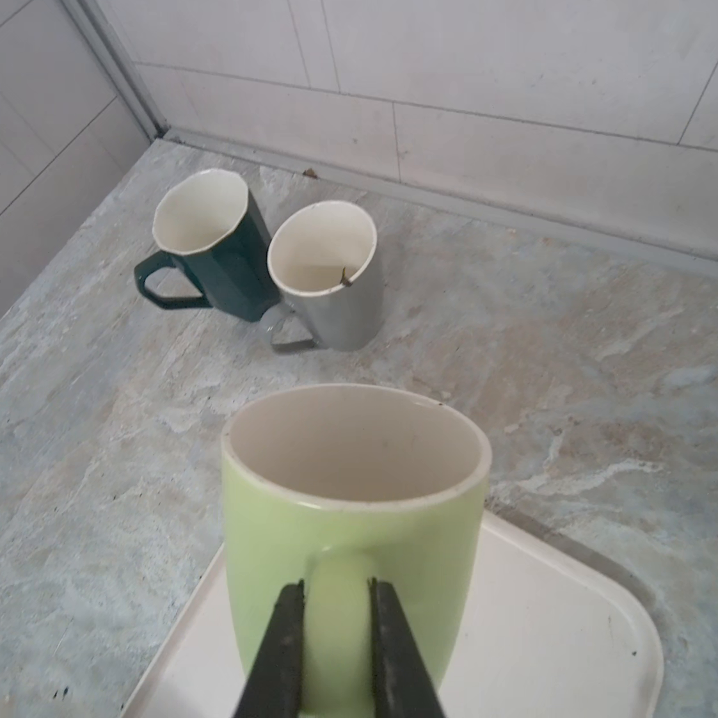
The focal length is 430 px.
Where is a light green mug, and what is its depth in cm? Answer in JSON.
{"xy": [304, 505], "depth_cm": 10.0}
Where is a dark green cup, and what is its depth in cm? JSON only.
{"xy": [210, 204], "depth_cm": 37.5}
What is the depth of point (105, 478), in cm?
38.8
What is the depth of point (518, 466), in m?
0.312
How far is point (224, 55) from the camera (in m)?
0.479
